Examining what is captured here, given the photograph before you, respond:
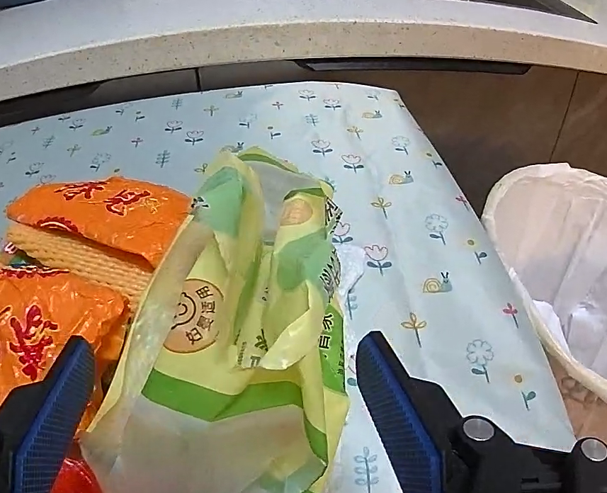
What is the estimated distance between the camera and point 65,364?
0.302 feet

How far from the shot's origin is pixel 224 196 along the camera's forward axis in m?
0.13

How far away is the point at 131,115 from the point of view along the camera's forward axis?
0.40 metres

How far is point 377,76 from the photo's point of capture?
460mm

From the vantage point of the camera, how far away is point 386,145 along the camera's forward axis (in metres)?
0.35

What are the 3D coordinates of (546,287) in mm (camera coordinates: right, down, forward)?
(286, 49, 455)

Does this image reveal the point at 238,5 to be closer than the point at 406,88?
Yes

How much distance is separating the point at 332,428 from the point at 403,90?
441 millimetres

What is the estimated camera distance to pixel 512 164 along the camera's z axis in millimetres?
594

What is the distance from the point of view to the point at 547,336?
0.24 metres

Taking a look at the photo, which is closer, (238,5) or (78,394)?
(78,394)

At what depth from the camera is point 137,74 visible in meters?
0.41

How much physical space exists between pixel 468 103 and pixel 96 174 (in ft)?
1.43

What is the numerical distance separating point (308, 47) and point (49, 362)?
1.242 feet

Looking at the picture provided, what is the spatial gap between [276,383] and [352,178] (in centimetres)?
23.4

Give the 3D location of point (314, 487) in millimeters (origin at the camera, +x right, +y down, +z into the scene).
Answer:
(7, 85, 139)

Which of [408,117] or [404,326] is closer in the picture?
[404,326]
